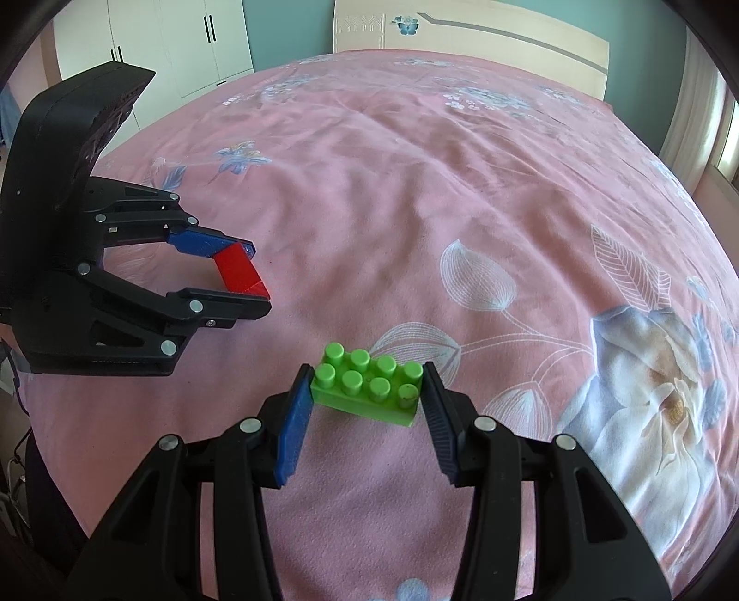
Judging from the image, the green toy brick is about 3.9 centimetres long.
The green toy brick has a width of 2.3 centimetres.
